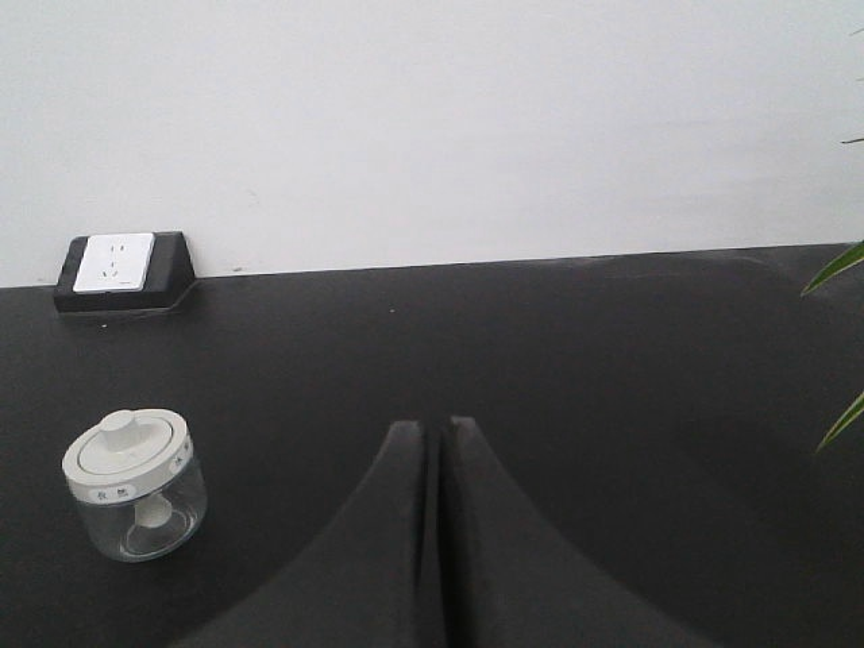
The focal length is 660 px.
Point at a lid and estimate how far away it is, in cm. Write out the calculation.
Position in the image: (132, 452)
Edges: (113, 413), (141, 495)
Apparent size = √((141 − 113)² + (495 − 413)²) = 87 px
Real size ≈ 5.9 cm
Depth = focal length × real size ÷ apparent size = 660 × 5.9 ÷ 87 = 44.8 cm
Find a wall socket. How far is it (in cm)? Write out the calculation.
Position in the image: (115, 259)
Edges: (80, 264), (149, 261)
Apparent size = √((149 − 80)² + (264 − 261)²) = 69 px
Real size ≈ 8.9 cm
Depth = focal length × real size ÷ apparent size = 660 × 8.9 ÷ 69 = 85.1 cm
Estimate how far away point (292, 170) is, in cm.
84.8
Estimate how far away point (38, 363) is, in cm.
73.2
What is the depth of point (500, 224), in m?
0.879
